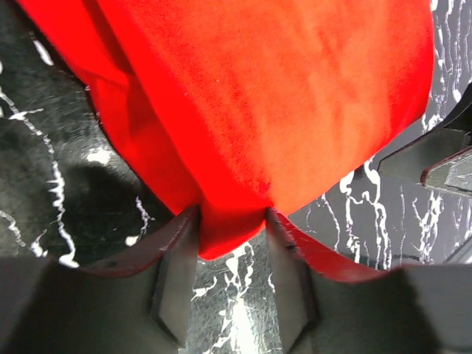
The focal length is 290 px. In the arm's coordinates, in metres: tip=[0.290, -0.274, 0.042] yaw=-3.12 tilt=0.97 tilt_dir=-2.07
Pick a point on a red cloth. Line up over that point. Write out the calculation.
Red cloth: pixel (240, 105)
Spot straight below the gripper: (233, 216)
Offset right in the image: about -0.004 m
Offset up in the image: about 0.055 m
Image right, in the arm's axes = (cos(yaw), sin(yaw)) = (cos(-3.12), sin(-3.12)) = (-1.000, -0.022)
Image up, in the arm's axes = (-sin(yaw), cos(yaw)) = (0.022, -1.000)
Move = offset right * image right + offset up * image up = -0.004 * (-1.000, -0.022) + 0.055 * (0.022, -1.000) = (0.005, -0.055) m
New position = tip + move = (0.290, -0.274) + (0.005, -0.055) = (0.295, -0.329) m
Distance to move = sqrt(0.005^2 + (-0.055)^2) = 0.055 m
Lined up before moving (within 0.02 m)? 0.055 >= 0.02, so no
